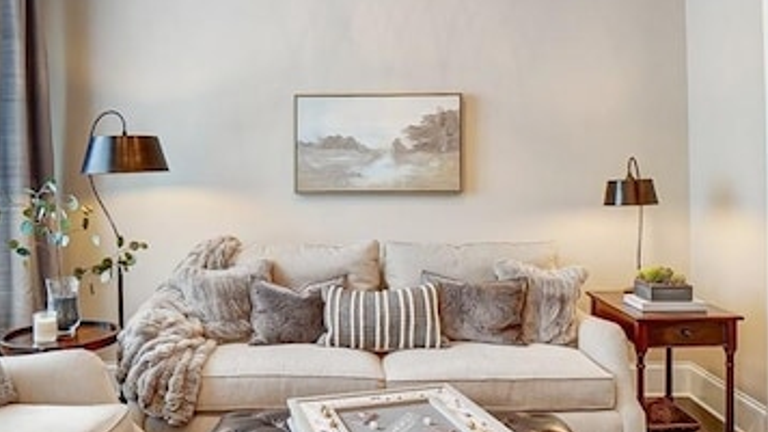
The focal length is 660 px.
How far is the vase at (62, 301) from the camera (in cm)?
288.7
